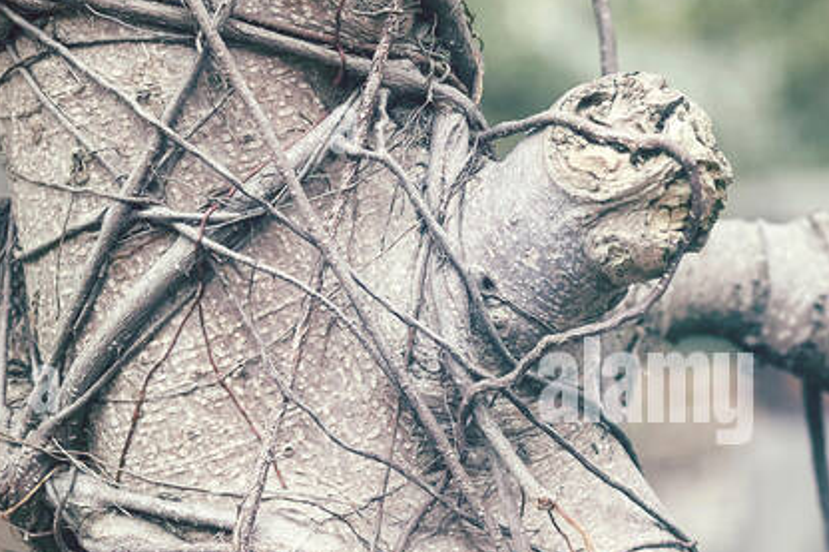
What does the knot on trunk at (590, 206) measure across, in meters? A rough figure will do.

0.07 meters

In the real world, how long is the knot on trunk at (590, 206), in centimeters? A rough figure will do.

10 centimeters

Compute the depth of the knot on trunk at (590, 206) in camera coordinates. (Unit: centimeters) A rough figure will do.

89 centimeters

